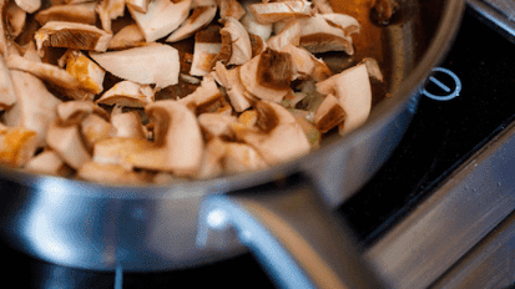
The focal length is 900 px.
The pile of chopped mushrooms sits 34 cm from the camera.
The white mushroom slice seen at 142,64 appears at a camera distance of 34 cm.
The actual length of the white mushroom slice seen at 142,64 is close to 3 cm.
